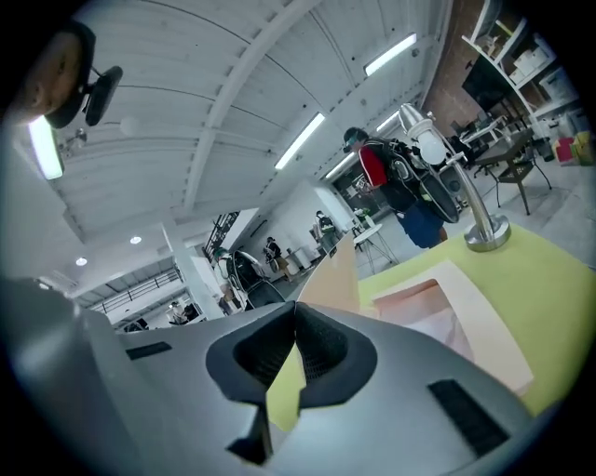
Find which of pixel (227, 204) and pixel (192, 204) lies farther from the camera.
pixel (227, 204)
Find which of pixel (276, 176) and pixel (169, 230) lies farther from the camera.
pixel (276, 176)
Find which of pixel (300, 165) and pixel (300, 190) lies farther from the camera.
pixel (300, 190)
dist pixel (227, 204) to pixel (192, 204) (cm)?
90 centimeters
